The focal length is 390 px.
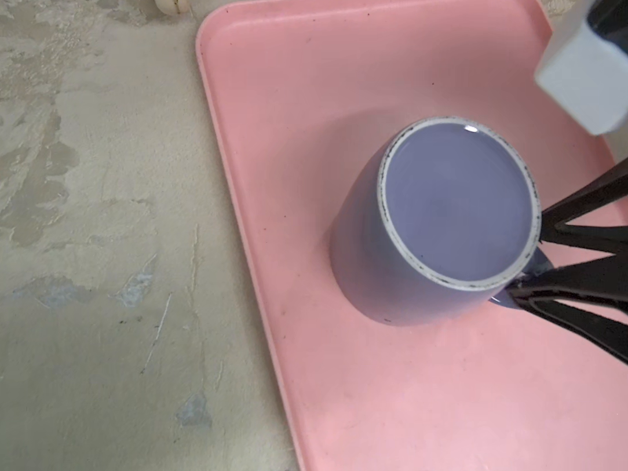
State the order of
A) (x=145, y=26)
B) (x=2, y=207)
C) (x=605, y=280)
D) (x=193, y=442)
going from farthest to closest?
(x=145, y=26), (x=2, y=207), (x=193, y=442), (x=605, y=280)

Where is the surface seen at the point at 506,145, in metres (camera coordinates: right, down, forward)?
(0.086, -0.038, 0.166)

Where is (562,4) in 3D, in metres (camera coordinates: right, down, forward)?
(0.218, -0.189, 0.318)

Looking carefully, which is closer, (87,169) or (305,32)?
(87,169)

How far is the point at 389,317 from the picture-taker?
0.674 ft

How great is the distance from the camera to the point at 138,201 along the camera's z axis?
236 millimetres

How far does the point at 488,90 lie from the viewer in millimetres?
282

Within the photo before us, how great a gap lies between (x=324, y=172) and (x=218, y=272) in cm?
8.6

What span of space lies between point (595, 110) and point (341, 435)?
0.601 ft

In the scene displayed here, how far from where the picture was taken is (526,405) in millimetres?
222

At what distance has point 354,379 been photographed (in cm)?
21.7

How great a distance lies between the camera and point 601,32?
8.7 cm

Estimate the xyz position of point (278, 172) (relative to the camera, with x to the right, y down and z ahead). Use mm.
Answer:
(-21, -36, 245)

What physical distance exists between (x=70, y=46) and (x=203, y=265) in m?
0.15

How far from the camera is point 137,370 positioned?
0.21 metres

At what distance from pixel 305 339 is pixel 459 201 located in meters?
0.11

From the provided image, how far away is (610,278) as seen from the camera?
0.13 meters

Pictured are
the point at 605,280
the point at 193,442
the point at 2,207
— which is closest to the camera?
the point at 605,280

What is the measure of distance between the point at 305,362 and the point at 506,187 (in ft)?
0.44

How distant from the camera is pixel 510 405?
0.22 m

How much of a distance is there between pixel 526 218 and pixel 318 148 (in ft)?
0.45

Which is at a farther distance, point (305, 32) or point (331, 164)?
point (305, 32)
